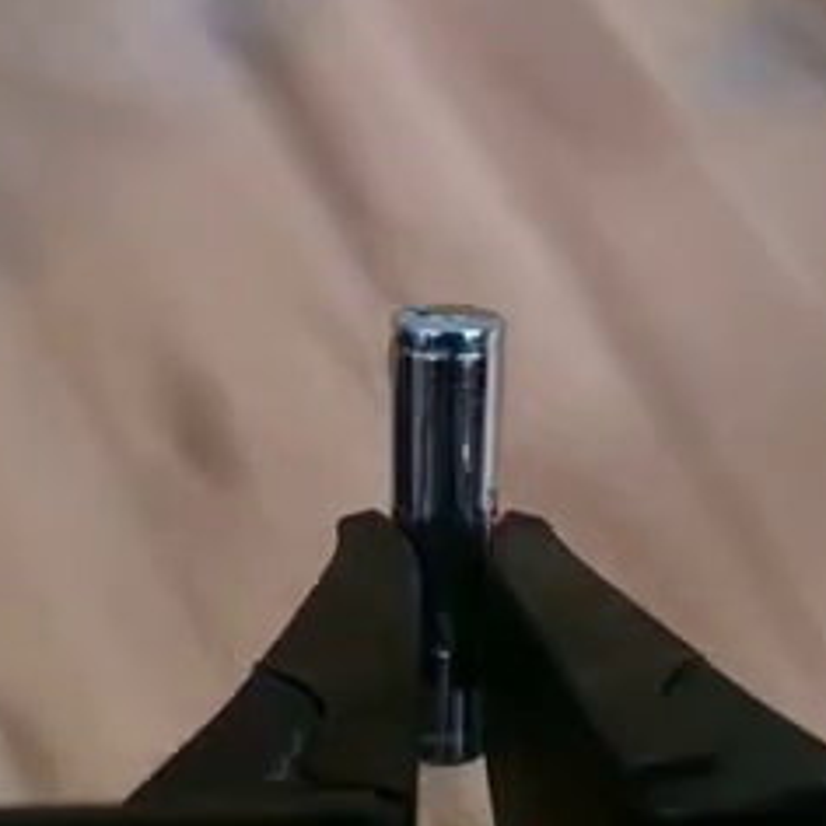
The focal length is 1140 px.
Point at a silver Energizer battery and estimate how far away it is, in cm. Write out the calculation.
Pixel: (446, 355)
Endpoints: (448, 309), (448, 761)
Apparent size = 761 - 309 = 452 px
Physical size ≈ 3.8 cm
Depth = focal length * physical size / apparent size = 1140 * 3.8 / 452 = 9.6 cm
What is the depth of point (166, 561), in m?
0.32
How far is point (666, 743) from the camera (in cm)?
6.3
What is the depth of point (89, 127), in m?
0.34
